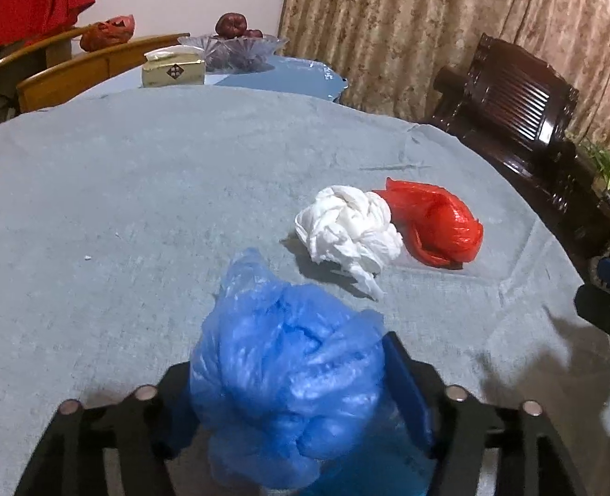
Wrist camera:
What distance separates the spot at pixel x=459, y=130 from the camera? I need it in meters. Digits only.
1.06

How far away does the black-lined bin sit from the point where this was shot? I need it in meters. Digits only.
Black-lined bin not visible.

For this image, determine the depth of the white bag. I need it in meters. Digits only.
0.15

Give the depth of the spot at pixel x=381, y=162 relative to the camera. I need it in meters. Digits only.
0.29

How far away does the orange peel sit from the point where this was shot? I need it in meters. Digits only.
Can't see any orange peel.

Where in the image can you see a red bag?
x=439, y=227

